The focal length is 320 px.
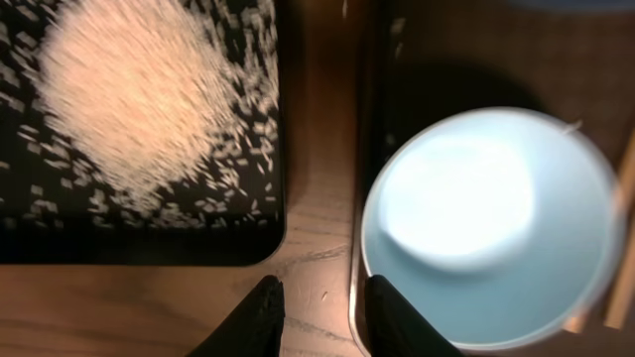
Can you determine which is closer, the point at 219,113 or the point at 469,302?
the point at 469,302

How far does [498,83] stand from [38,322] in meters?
0.356

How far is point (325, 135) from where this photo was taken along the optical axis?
19.9 centimetres

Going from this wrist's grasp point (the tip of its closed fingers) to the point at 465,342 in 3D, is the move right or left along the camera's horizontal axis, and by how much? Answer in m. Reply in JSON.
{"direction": "right", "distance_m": 0.072}

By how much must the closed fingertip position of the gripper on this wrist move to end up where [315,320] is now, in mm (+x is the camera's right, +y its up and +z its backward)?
(-2, -63, -123)

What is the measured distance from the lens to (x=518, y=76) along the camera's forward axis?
0.185 metres

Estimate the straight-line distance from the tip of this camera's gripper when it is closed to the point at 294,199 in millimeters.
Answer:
115

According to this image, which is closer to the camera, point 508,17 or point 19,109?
point 508,17

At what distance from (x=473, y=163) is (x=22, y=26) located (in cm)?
29.2

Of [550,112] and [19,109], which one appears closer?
[550,112]

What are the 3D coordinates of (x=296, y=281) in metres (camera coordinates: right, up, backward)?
(-0.016, -0.068, -0.215)

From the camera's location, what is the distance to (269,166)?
0.204 metres

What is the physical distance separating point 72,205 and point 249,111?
0.461 ft

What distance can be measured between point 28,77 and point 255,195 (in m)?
0.167

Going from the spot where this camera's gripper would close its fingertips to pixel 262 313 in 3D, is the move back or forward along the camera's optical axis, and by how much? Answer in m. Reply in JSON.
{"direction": "back", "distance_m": 0.020}

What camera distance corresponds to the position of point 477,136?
0.593ft

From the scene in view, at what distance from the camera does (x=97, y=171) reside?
213 mm

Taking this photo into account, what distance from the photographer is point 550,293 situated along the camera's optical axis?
0.544 ft

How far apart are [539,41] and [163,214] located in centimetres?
25.4

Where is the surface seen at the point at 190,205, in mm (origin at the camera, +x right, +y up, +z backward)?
(-85, -18, -212)

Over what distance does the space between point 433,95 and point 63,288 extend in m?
0.286

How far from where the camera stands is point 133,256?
0.721 ft

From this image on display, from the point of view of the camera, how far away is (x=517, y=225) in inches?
7.52

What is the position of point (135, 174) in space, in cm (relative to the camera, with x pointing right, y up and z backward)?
(-12.2, 0.3, -21.1)

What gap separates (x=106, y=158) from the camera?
211 millimetres
